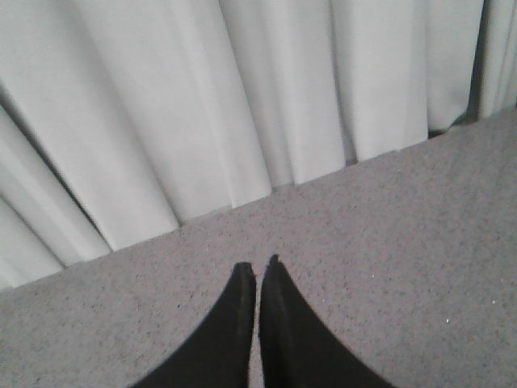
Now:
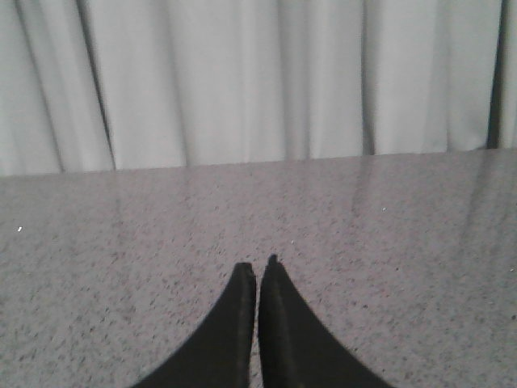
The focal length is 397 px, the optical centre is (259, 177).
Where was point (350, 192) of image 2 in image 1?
[341, 245]
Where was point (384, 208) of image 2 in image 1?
[374, 268]
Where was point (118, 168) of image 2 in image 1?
[115, 250]
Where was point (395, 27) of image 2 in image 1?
[364, 45]
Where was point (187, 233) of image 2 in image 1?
hidden
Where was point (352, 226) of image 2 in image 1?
[349, 309]
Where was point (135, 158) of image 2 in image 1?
[127, 237]
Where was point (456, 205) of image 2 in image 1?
[439, 249]
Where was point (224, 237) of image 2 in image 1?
hidden
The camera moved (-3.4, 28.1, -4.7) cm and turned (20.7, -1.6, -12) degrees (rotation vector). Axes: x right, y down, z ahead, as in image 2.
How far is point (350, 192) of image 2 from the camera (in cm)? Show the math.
Same point in image 1: (341, 245)
Lens distortion: small
Without the rotation = (341, 245) rotated by (-20.7, 1.6, 12) degrees = (331, 431)
Shift in y = 431 - 192 = 239 px
Pixels from centre = 431 - 177 = 254 px
Depth = (focal length · move down - pixels from centre · move ahead) / shift = (397 · 28.1 - 254 · (-4.7)) / 239 = (11155.7 - (-1193.8)) / 239 = 12349.5 / 239 = 51.7 cm
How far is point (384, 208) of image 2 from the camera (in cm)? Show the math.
Same point in image 1: (374, 268)
Lens distortion: small
Without the rotation = (374, 268) rotated by (-20.7, 1.6, 12) degrees = (366, 471)
Shift in y = 471 - 208 = 263 px
Pixels from centre = 471 - 177 = 294 px
Depth = (focal length · move down - pixels from centre · move ahead) / shift = (397 · 28.1 - 294 · (-4.7)) / 263 = (11155.7 - (-1381.8)) / 263 = 12537.5 / 263 = 47.7 cm
